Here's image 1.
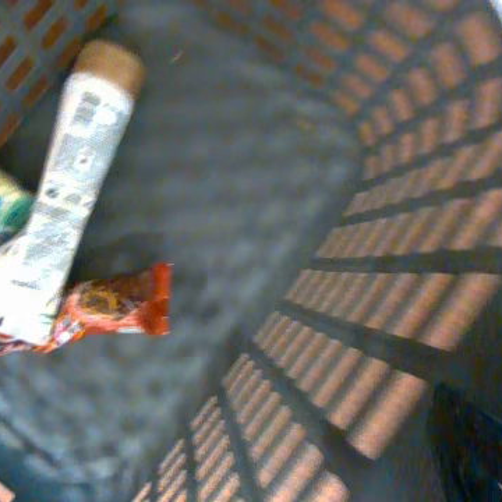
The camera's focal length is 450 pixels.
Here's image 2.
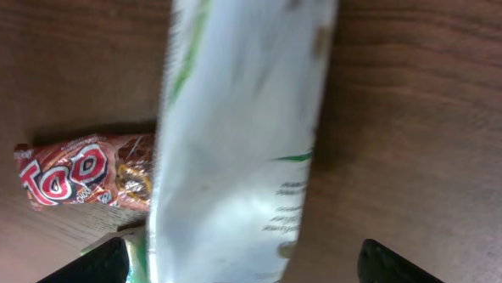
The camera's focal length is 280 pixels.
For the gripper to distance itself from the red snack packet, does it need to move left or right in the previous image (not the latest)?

Right.

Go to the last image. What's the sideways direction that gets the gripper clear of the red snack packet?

Right.

